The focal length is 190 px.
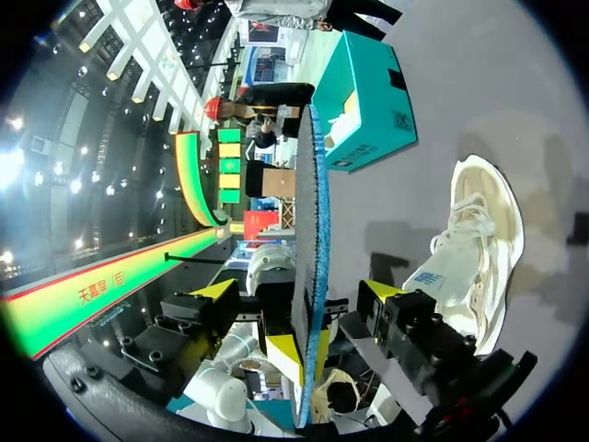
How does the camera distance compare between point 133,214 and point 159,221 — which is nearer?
point 133,214

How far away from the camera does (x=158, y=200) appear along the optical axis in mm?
5609

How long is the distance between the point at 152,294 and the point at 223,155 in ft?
19.45

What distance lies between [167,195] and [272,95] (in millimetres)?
6707

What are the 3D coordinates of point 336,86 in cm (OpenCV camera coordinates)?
(13.1, -43.5, 56.5)

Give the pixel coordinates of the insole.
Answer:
[313,239]

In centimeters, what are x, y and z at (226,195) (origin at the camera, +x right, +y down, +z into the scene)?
(-283.8, -65.3, 736.5)

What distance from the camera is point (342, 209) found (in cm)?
75.0

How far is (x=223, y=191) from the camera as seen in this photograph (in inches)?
289.06

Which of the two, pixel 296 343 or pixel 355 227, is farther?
pixel 355 227

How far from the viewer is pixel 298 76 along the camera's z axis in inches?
196.39

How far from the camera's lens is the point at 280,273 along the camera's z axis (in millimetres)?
239

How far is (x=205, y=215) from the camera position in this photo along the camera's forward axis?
736.5 cm

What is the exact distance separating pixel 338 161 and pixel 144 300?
713.9 centimetres

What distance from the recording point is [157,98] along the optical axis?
4.54 metres

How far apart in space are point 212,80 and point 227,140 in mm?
3064

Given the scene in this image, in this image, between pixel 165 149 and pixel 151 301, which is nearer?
pixel 151 301

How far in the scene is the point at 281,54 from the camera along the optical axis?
18.725 feet
